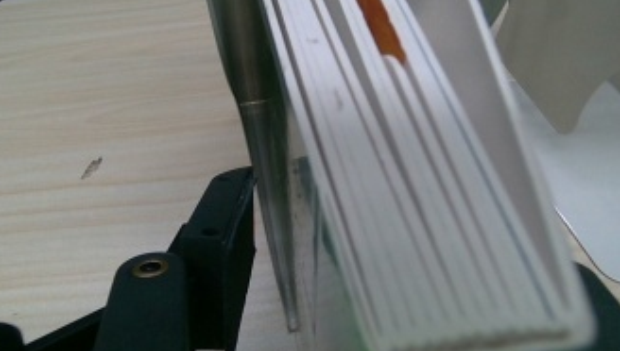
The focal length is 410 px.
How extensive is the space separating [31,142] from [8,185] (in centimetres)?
3.1

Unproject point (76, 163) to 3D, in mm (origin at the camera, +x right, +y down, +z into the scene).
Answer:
(-122, -6, 208)

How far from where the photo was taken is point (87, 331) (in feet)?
0.22

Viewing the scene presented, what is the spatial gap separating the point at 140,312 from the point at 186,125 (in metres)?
0.18

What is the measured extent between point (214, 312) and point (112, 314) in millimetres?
19

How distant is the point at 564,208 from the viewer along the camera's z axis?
0.19 meters

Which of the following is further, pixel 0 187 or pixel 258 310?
pixel 0 187

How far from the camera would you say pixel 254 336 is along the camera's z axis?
0.494 feet

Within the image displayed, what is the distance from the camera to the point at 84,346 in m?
0.07

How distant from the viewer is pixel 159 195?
19.5cm

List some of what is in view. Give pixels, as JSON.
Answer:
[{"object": "metal divider", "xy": [250, 125]}, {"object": "thin book", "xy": [424, 189]}]

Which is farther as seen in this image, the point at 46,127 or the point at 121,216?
the point at 46,127

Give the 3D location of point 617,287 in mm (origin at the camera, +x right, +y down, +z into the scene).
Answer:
(124, 45, 168)

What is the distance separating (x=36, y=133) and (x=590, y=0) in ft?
0.92

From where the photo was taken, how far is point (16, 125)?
22.7 cm

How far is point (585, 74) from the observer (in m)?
0.18

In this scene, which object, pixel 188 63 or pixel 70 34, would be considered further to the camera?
pixel 70 34

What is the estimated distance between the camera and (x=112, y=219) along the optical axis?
0.606ft
